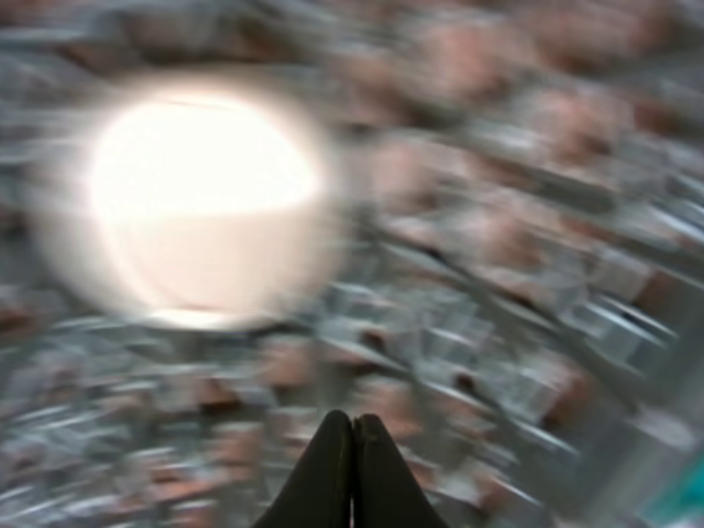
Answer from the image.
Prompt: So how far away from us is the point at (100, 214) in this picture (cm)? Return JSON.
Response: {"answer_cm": 20.8}

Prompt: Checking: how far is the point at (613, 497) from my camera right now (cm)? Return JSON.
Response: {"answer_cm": 26.5}

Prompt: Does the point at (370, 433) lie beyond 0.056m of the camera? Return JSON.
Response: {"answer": true}

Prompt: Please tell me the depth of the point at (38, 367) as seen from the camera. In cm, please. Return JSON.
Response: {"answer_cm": 22.7}

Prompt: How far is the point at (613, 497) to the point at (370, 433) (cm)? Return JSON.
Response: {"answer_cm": 25.5}

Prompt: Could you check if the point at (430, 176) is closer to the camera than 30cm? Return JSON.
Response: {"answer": true}

